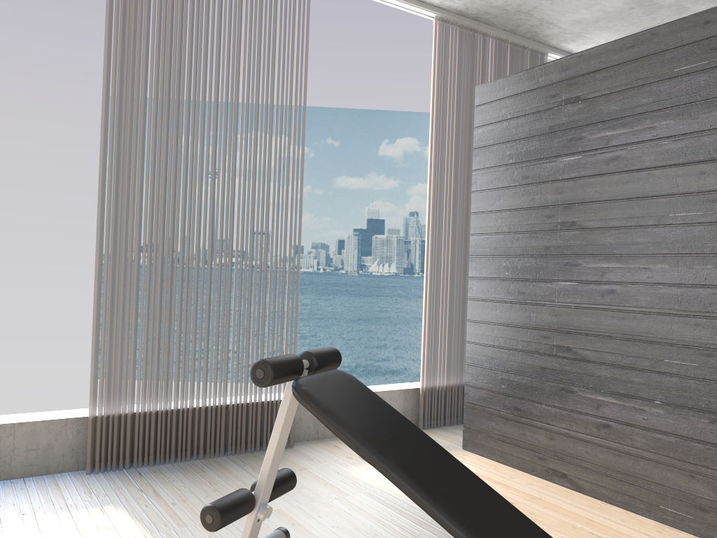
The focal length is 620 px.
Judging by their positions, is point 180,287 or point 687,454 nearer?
point 687,454

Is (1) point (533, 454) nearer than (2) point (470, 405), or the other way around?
(1) point (533, 454)

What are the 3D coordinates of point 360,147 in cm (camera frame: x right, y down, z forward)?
(13, -644, 3294)

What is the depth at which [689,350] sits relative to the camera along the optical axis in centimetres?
255

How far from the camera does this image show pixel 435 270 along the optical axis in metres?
4.12

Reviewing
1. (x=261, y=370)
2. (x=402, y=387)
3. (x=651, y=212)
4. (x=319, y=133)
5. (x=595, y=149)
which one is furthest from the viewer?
(x=319, y=133)

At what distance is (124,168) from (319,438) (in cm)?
190

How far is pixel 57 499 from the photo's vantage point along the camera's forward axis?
2636 mm

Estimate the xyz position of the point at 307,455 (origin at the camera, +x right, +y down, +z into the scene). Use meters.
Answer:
(-0.28, 1.02, 3.41)

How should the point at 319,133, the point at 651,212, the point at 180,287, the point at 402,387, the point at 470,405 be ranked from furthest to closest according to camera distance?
1. the point at 319,133
2. the point at 402,387
3. the point at 470,405
4. the point at 180,287
5. the point at 651,212

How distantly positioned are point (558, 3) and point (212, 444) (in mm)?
3375

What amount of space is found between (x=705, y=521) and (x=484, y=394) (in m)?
1.27

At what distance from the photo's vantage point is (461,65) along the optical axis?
4.22 meters

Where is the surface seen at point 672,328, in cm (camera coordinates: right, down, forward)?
(132, 25, 262)

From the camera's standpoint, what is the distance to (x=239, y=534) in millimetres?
2361

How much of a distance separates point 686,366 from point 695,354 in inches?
2.4

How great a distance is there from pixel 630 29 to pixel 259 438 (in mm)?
3654

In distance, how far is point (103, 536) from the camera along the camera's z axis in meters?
2.29

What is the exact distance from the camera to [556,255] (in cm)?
314

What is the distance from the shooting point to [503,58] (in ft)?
14.6

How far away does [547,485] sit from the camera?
3057 millimetres

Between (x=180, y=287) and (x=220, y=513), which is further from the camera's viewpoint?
(x=180, y=287)

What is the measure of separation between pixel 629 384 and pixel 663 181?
91 cm
